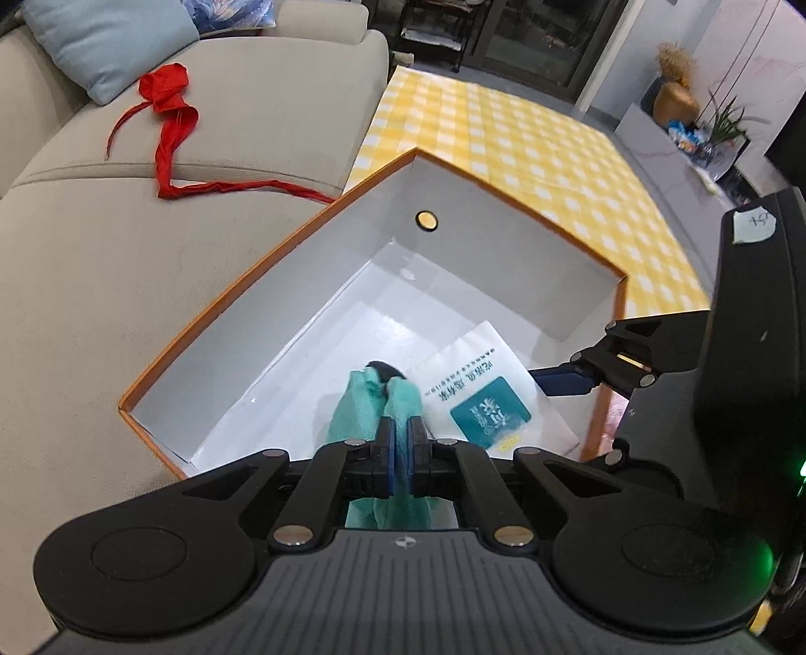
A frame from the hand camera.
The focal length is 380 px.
Prompt: Determine the vector, in centimeters, from the camera's origin to the teal card, with components along x right, y down, z forward.
Response: (5.2, 4.2, 21.0)

